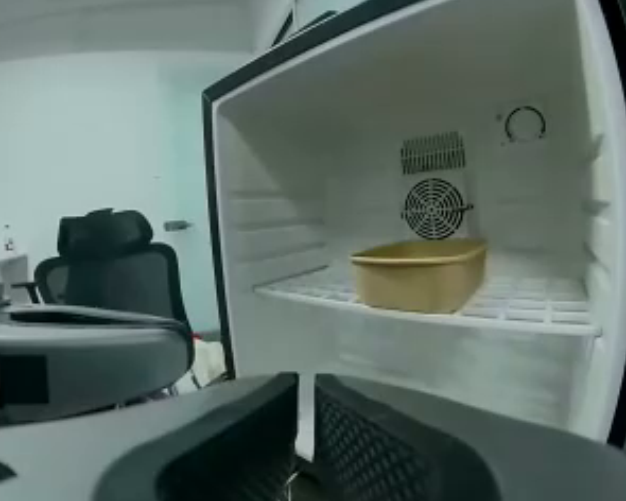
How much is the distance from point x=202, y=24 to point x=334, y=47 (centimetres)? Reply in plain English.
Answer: It comes to 287.3 cm.
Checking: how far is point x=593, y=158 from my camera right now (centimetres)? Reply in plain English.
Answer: Roughly 18.9 cm from the viewpoint.
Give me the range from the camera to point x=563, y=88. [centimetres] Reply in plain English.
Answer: That's 27.2 cm.
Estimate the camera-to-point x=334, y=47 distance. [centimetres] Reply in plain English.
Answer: Looks like 23.9 cm.
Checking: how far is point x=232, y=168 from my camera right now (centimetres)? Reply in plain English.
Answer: Estimated at 37.9 cm.
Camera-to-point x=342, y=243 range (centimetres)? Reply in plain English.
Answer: Point x=342, y=243 sits about 51.7 cm away.
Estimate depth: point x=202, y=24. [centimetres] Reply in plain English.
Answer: Estimated at 229.0 cm.
